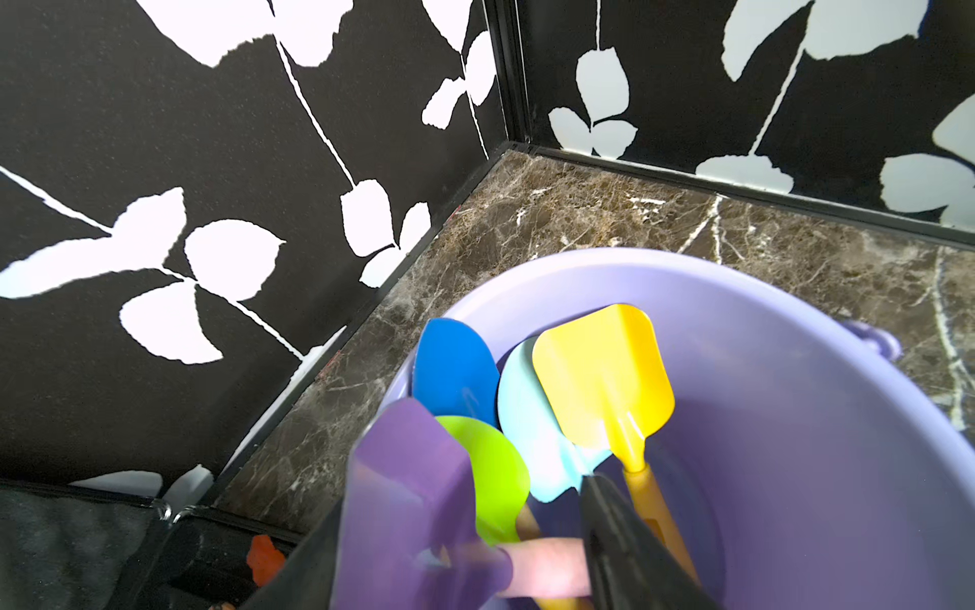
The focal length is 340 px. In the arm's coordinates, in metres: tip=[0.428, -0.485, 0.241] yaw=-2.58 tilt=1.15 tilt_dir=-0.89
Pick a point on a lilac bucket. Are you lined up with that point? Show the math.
Lilac bucket: pixel (827, 464)
Going straight down, the gripper lands at: (550, 546)
Offset right in the image ~ 0.130 m
Offset up in the image ~ 0.017 m
Image right, in the arm's axes = (cos(yaw), sin(yaw)) = (cos(-2.58), sin(-2.58)) = (-0.846, -0.533)
Image up, in the arm's axes = (-sin(yaw), cos(yaw)) = (0.533, -0.846)
Move = offset right * image right + offset up * image up = 0.130 * (-0.846, -0.533) + 0.017 * (0.533, -0.846) = (-0.101, -0.084) m
Target = tip + move = (0.428, -0.485) + (-0.101, -0.084) = (0.327, -0.569) m
Distance to move = sqrt((-0.101)**2 + (-0.084)**2) = 0.131 m
Lined up (within 0.02 m)? 0.131 >= 0.02, so no
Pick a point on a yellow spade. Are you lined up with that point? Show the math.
Yellow spade: pixel (597, 363)
Going straight down, the gripper lands at: (550, 546)
Offset right in the image ~ 0.048 m
Offset up in the image ~ 0.070 m
Image right, in the arm's axes = (cos(yaw), sin(yaw)) = (cos(-2.58), sin(-2.58)) = (-0.846, -0.533)
Image up, in the arm's axes = (-sin(yaw), cos(yaw)) = (0.533, -0.846)
Move = offset right * image right + offset up * image up = 0.048 * (-0.846, -0.533) + 0.070 * (0.533, -0.846) = (-0.003, -0.085) m
Target = tip + move = (0.428, -0.485) + (-0.003, -0.085) = (0.425, -0.570) m
Distance to move = sqrt((-0.003)**2 + (-0.085)**2) = 0.085 m
Lined up (within 0.02 m)? 0.085 >= 0.02, so no
